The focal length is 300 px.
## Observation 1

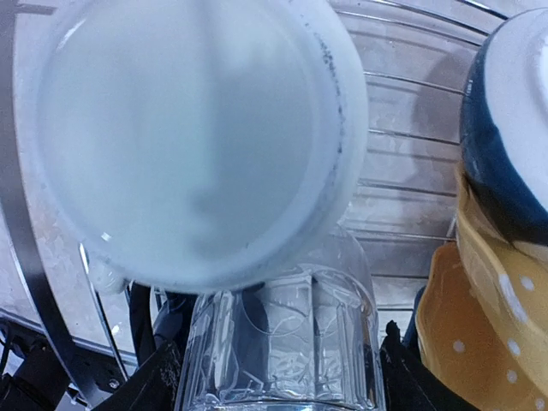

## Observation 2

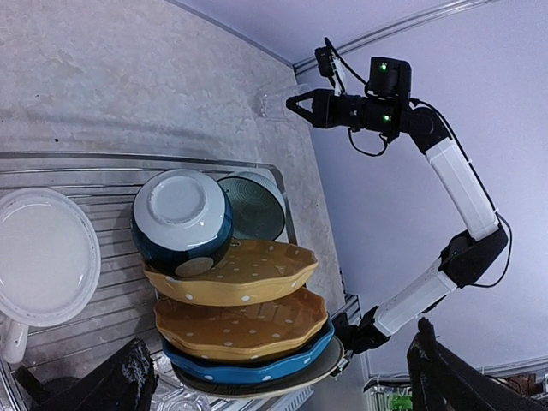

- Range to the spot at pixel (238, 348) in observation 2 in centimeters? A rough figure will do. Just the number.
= 23
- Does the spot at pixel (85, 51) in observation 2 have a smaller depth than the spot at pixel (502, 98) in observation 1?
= No.
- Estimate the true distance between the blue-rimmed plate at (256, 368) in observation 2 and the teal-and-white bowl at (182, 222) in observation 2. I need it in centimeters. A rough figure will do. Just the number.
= 14
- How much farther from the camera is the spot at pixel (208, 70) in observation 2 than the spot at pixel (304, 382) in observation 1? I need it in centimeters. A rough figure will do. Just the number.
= 47
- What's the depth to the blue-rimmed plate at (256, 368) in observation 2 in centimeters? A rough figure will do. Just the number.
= 23
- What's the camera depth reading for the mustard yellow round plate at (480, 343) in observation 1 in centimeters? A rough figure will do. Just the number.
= 13
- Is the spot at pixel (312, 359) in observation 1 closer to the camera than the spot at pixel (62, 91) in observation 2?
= Yes.
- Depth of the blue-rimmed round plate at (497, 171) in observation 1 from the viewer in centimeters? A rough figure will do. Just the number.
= 9
